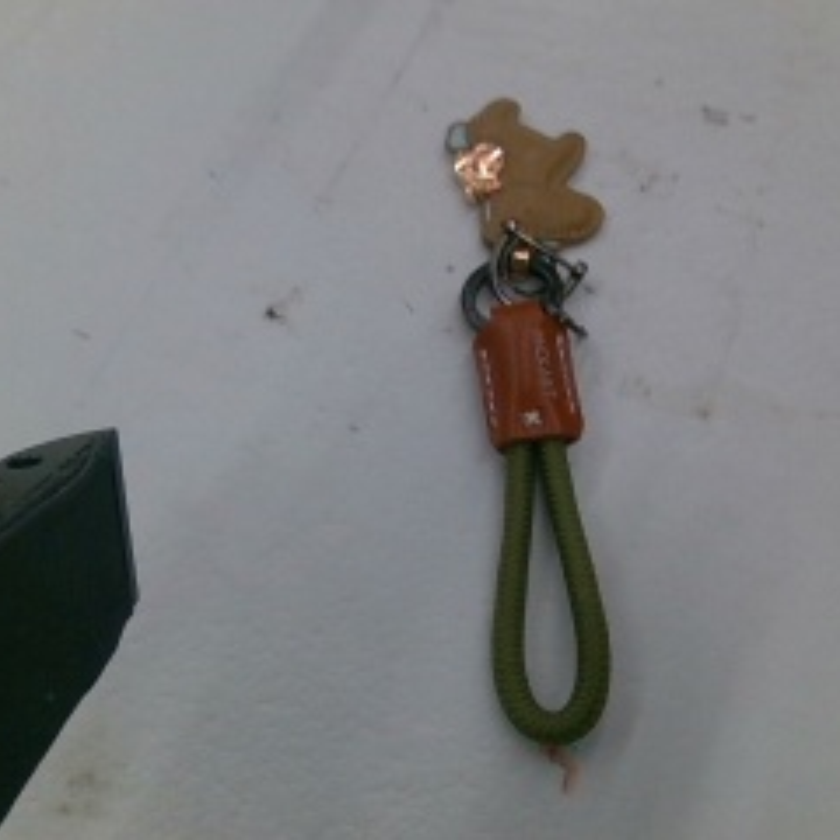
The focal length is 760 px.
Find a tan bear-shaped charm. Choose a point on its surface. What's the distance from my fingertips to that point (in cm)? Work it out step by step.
Where the fingertips would meet: pixel (485, 463), depth ≈ 11.2 cm
Tan bear-shaped charm: pixel (516, 166), depth ≈ 23.0 cm
Ahead = object depth − fingertip depth = 23.0 − 11.2 = 11.8 cm
Right of the fingertips ≈ 2.1 cm
Down from the fingertips ≈ -8.3 cm
Total distance = √(ahead² + right² + down²) = √(11.8² + 2.1² + (-8.3)²) = 14.6 cm
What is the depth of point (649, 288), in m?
0.21
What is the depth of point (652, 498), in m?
0.18
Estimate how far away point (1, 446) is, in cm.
20.9
